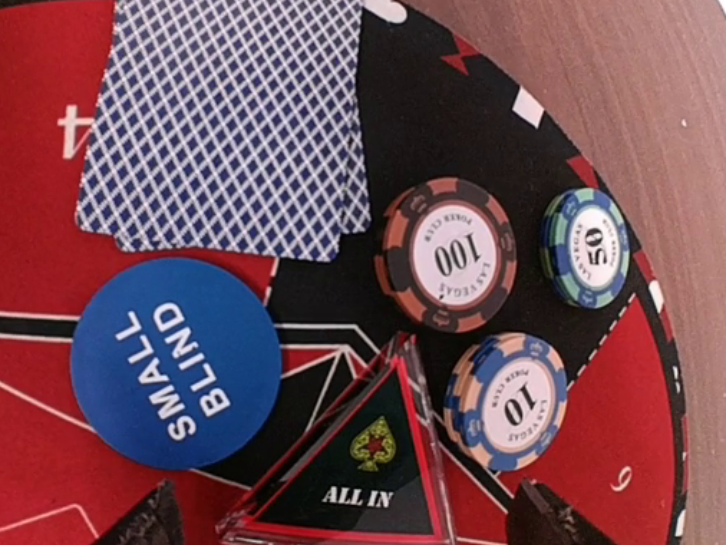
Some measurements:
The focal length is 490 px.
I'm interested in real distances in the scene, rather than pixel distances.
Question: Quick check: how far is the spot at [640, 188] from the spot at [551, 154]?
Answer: 0.057 meters

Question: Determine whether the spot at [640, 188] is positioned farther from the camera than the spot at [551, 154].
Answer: yes

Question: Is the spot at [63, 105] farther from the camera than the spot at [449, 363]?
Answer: no

